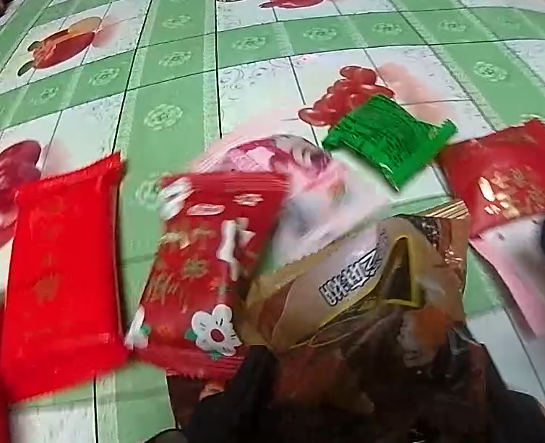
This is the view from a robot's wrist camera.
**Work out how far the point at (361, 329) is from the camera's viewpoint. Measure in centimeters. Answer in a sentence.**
From the lens, the point at (361, 329) is about 10 cm away.

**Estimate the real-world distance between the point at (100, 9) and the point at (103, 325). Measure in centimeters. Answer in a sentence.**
The 3D distance between the point at (100, 9) and the point at (103, 325) comes to 36 cm.

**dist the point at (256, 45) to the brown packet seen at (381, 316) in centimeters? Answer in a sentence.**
A string stretched from the point at (256, 45) to the brown packet seen at (381, 316) would measure 24 cm.

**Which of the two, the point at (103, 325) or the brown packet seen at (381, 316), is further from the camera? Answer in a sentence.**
Of the point at (103, 325) and the brown packet seen at (381, 316), the one farther from the camera is the point at (103, 325).

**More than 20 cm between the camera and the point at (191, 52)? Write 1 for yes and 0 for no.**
1

